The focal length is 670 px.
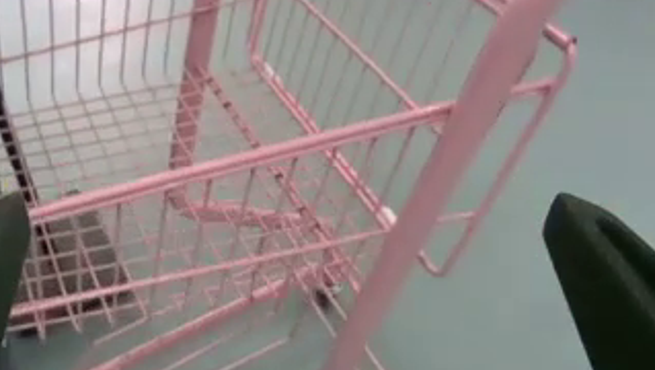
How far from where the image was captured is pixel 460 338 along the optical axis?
1.198 meters

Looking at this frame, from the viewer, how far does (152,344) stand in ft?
3.512

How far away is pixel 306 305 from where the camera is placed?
116.6 cm

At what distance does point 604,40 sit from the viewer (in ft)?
6.531

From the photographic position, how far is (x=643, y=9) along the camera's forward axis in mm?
2137

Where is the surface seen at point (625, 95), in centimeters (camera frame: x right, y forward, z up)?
(71.7, 180.4, 21.1)

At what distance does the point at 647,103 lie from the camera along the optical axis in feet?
5.880

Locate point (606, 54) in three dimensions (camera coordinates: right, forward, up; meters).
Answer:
(0.721, 1.939, 0.334)

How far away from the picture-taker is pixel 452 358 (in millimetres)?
1167

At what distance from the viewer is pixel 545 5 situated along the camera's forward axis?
1.303 feet

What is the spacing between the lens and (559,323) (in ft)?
4.120

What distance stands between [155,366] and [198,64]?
1.723 feet

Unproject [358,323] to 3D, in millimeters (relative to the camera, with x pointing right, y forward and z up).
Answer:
(23, 550, -114)
